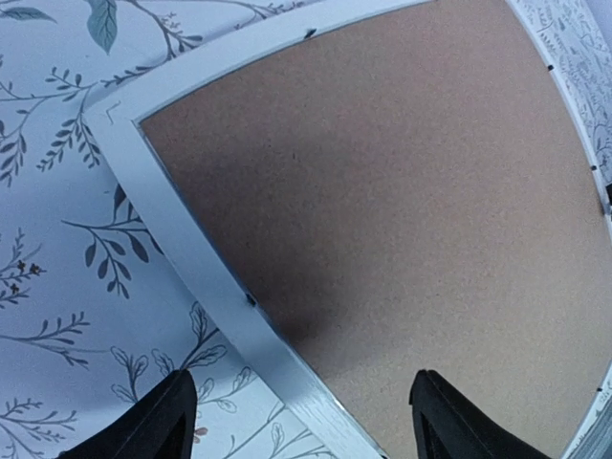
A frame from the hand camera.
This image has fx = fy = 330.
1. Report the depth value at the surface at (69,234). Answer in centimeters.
10.4
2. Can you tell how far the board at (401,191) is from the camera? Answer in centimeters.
14.5
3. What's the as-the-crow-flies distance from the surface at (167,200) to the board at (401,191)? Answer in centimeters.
10.0
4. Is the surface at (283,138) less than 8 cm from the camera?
no
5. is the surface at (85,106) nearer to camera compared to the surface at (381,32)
yes
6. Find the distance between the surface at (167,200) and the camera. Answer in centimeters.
10.9
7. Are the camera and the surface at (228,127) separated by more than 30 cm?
no
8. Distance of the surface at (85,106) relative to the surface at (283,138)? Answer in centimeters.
8.6
